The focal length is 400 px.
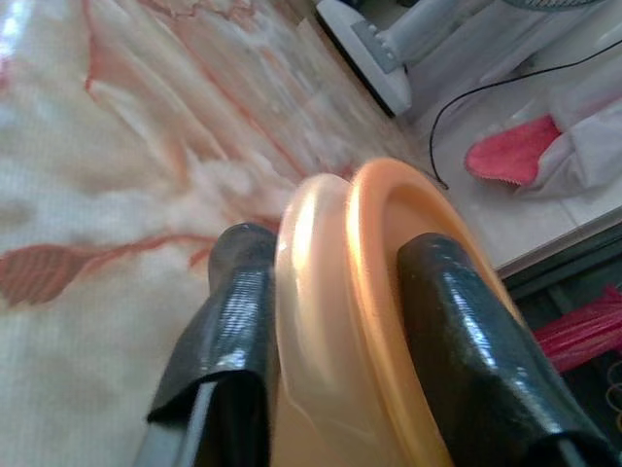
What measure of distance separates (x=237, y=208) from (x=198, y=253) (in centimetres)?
3.9

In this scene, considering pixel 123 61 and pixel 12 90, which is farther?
pixel 123 61

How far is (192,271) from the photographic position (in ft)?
0.442

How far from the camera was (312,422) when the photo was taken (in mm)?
66

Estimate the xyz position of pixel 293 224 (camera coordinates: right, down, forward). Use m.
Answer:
(-0.004, -0.002, 0.082)

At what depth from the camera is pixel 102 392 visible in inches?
3.57

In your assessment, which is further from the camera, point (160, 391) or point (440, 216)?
point (440, 216)

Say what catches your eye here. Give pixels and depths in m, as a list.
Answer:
- container (360, 321): 0.068 m

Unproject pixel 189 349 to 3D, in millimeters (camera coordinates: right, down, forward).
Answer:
(-20, 18, 62)

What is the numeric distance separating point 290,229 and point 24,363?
63 mm

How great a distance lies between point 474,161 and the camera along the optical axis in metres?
0.796

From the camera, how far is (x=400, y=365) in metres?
0.066

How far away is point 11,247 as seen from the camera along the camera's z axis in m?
0.094

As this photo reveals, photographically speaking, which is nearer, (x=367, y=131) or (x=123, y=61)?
(x=123, y=61)

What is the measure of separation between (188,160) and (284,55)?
0.249m

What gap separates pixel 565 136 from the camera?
698 mm

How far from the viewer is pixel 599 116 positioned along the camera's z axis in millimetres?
692

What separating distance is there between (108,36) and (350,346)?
0.578ft
